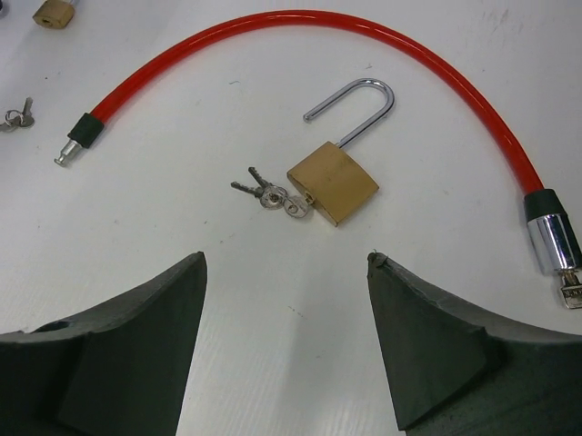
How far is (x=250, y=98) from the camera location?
0.316m

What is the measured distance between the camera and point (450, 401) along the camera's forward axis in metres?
0.075

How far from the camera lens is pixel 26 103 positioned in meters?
0.317

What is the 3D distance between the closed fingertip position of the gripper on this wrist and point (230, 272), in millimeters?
120

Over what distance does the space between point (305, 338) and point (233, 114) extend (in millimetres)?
195

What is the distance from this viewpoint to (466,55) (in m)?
0.330

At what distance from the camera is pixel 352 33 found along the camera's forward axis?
342 millimetres

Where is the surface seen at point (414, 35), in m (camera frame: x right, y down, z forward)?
(0.119, -0.177, 0.340)

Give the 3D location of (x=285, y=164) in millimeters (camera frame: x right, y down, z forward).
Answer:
(-4, -44, 291)

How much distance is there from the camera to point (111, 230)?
273 mm

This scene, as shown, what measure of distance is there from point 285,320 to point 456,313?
0.574 feet

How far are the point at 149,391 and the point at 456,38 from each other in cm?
38.5

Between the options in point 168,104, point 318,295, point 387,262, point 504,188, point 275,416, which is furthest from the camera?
point 168,104

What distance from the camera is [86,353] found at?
0.061 metres

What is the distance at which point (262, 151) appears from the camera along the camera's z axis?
296mm

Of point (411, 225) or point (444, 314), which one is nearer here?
point (444, 314)

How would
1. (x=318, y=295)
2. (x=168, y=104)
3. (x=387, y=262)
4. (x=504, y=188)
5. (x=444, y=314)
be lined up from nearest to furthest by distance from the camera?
(x=444, y=314) → (x=387, y=262) → (x=318, y=295) → (x=504, y=188) → (x=168, y=104)

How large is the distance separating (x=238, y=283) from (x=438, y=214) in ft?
0.527

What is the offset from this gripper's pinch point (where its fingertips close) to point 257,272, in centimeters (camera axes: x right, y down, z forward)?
(-2.2, 2.2, 11.0)

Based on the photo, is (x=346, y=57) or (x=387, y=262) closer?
(x=387, y=262)

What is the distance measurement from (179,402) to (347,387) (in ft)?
0.482

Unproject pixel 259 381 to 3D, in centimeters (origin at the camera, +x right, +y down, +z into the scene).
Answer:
(-2.1, 10.7, 23.3)

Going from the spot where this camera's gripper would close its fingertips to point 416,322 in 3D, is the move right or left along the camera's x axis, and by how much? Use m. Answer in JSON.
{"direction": "right", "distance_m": 0.035}

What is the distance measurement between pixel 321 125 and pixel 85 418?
27.4cm

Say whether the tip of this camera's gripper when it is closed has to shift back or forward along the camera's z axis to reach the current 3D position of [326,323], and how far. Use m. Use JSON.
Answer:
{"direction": "forward", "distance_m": 0.096}

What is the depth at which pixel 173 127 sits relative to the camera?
1.003ft

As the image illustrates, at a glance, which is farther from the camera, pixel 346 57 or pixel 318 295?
pixel 346 57
